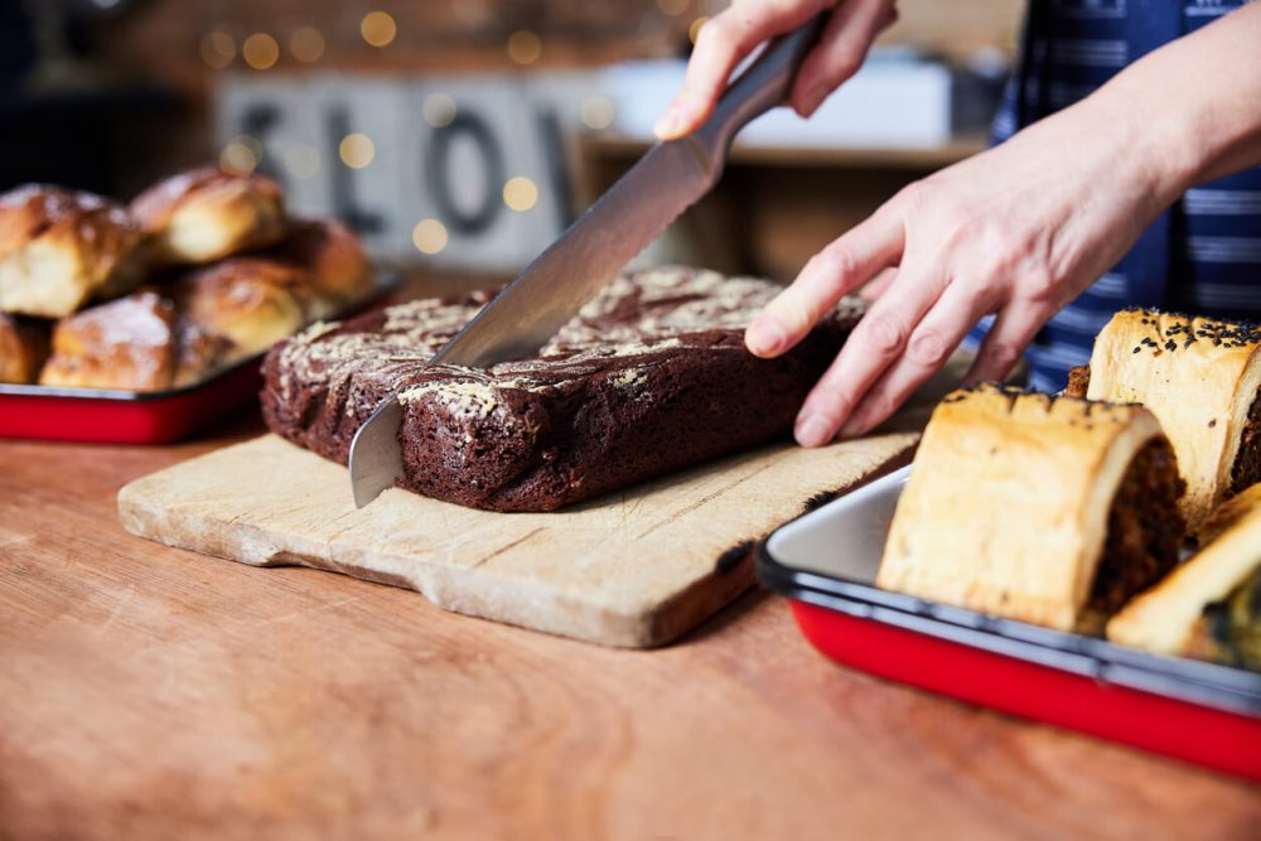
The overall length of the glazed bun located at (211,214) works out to 3.4 inches.
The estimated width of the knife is 1.2 inches.
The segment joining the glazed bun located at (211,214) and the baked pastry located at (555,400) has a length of 14.0 inches.
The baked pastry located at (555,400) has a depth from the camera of 31.0 inches.
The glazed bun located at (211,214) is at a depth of 41.5 inches.
